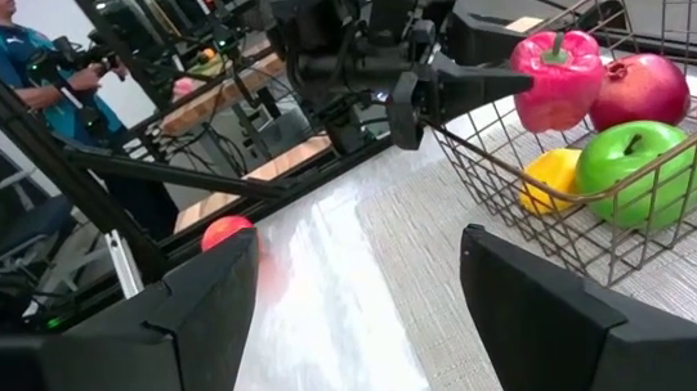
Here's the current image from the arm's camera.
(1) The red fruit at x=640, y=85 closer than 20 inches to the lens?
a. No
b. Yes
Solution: b
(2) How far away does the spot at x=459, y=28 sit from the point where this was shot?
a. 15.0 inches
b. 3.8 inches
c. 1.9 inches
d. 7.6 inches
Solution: a
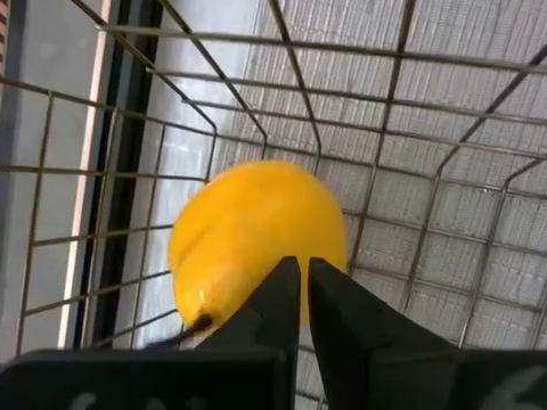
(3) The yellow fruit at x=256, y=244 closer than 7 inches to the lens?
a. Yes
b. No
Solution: a
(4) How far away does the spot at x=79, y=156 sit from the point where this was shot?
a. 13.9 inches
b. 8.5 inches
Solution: b
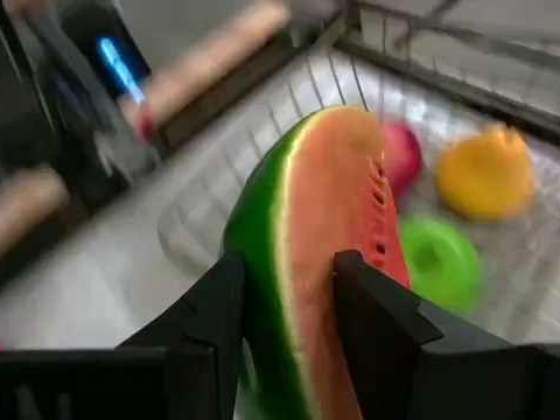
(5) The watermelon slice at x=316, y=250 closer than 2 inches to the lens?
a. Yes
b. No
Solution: b
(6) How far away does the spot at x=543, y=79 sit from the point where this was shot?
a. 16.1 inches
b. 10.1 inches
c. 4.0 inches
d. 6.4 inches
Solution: a
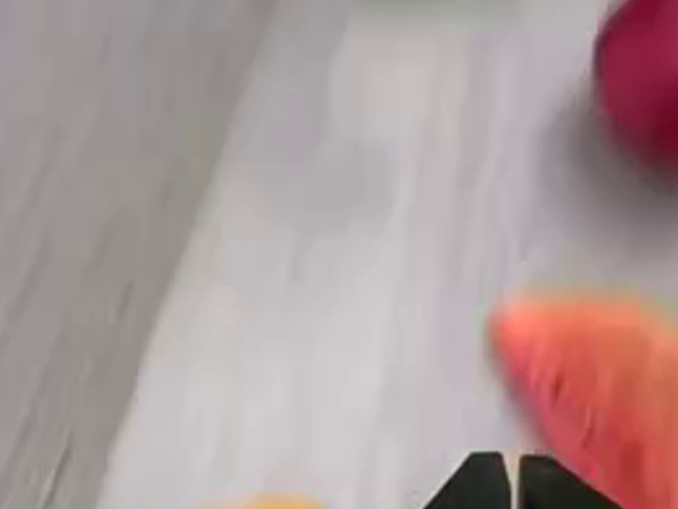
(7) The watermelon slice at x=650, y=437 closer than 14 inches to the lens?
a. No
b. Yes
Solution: b
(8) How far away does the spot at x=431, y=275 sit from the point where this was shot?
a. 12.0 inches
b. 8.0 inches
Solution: a
